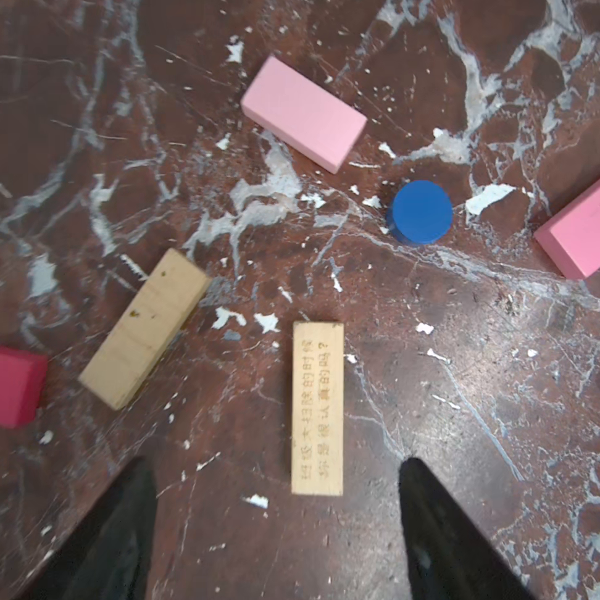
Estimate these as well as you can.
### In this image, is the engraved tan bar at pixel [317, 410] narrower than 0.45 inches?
no

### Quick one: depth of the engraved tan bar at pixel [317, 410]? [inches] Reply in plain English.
Depth: 7.9 inches.

